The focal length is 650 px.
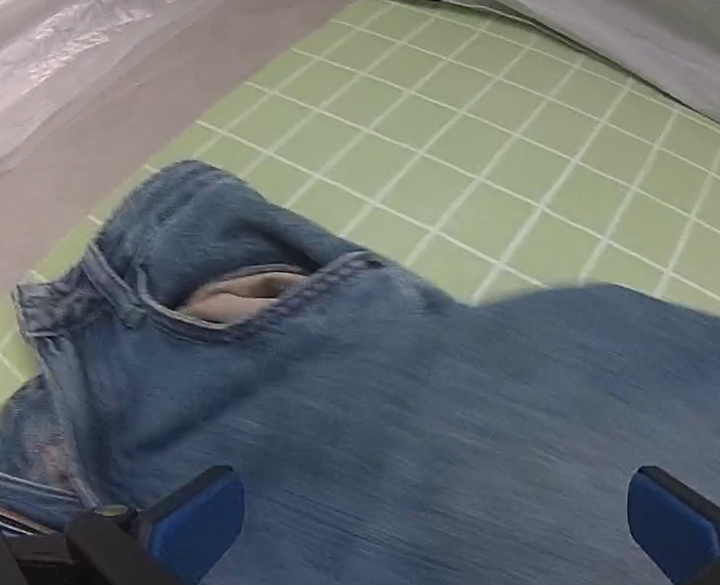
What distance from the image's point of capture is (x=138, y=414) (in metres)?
0.242

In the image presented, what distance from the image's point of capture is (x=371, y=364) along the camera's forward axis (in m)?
0.245

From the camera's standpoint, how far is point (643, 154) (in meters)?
0.347

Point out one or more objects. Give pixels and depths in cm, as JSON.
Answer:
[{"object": "green gridded mat", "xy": [523, 127], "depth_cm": 36.4}]

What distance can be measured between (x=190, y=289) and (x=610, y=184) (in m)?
0.229

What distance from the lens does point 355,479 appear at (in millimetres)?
221

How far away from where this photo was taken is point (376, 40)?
1.391 feet

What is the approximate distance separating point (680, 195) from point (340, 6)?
0.941 ft

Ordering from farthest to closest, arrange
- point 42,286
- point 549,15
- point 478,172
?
point 549,15, point 478,172, point 42,286

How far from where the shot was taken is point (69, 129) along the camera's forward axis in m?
0.396

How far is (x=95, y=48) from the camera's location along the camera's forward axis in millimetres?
443

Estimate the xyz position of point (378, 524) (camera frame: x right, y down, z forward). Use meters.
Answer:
(0.005, 0.080, 0.211)

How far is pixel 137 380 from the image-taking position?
252 mm

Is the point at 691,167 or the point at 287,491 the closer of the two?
the point at 287,491

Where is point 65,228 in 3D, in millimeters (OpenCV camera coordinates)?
(-171, -38, 343)

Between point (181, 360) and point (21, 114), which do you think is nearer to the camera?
point (181, 360)

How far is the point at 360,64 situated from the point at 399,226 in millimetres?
146

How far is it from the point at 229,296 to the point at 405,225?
0.104 m
